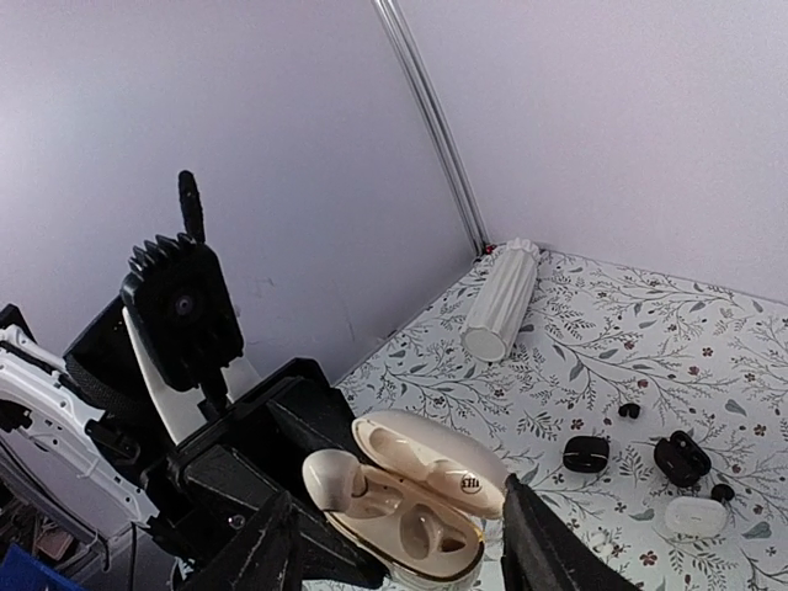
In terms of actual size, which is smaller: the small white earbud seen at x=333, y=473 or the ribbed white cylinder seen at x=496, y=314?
The small white earbud.

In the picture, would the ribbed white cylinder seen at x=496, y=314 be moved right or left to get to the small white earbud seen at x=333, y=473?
Left.

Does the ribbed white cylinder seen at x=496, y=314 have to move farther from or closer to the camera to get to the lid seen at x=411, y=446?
Closer.

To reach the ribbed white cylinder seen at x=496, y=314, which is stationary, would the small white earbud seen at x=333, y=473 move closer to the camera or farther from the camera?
Farther.

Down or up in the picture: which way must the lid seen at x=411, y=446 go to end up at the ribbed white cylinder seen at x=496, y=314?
Up.

